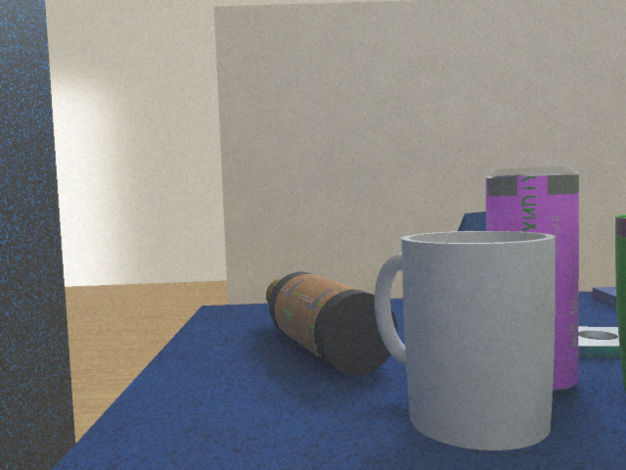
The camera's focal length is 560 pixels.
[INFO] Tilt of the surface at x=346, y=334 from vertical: 0°
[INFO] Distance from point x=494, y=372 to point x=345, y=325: 12.8 cm
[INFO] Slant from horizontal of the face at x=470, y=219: 90°
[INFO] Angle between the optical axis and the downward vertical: 86°
